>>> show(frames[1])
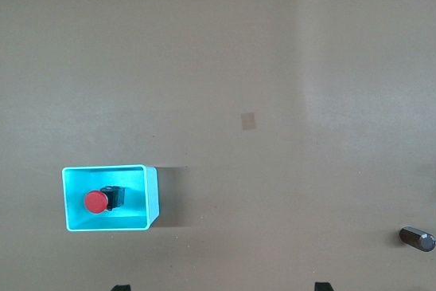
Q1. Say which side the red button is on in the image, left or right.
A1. Left.

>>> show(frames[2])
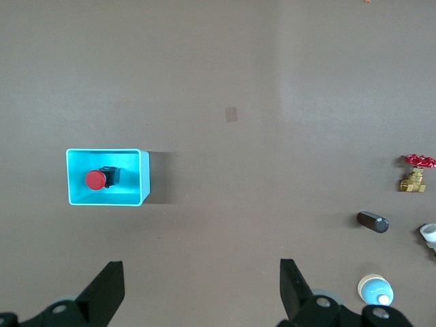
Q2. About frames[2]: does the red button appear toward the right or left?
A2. Left.

